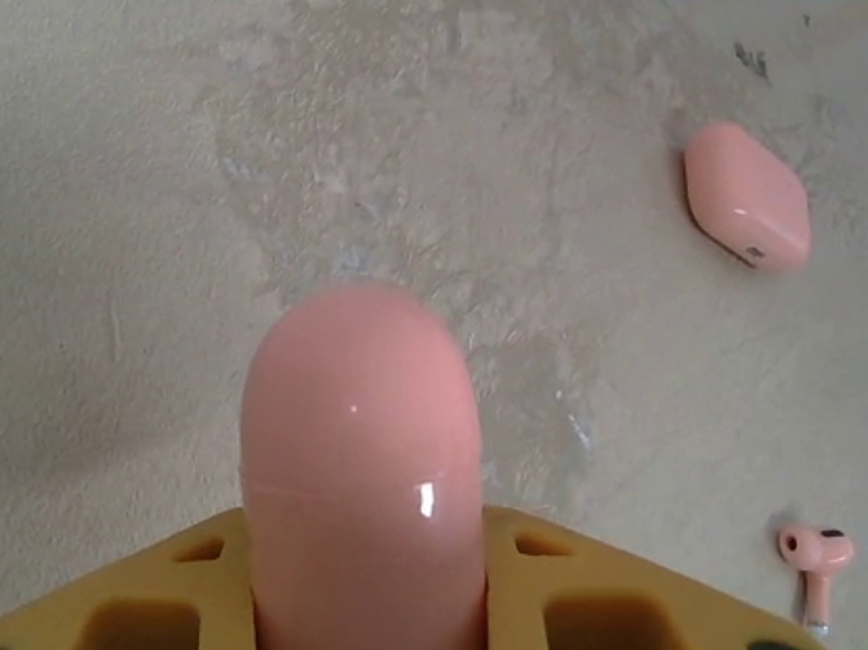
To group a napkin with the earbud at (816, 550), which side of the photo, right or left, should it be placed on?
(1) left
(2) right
2

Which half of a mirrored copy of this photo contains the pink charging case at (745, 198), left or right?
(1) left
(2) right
1

